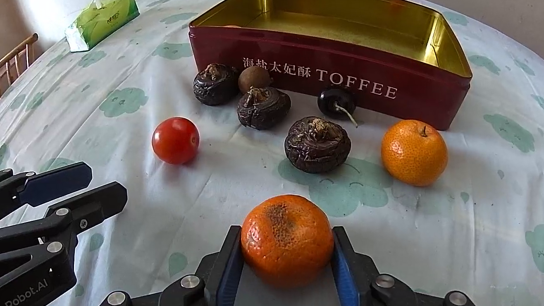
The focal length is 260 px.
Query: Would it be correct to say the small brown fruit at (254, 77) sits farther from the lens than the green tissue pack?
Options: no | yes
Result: no
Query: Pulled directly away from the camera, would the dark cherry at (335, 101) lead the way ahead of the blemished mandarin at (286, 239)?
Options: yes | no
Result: yes
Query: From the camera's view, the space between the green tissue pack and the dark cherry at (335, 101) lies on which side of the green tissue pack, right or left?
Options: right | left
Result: right
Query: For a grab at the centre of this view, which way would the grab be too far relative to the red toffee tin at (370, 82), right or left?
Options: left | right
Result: left
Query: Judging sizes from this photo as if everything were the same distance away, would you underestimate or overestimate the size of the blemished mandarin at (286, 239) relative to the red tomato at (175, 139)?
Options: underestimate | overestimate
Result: overestimate
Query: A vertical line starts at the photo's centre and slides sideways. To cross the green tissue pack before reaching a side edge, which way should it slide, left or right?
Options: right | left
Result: left
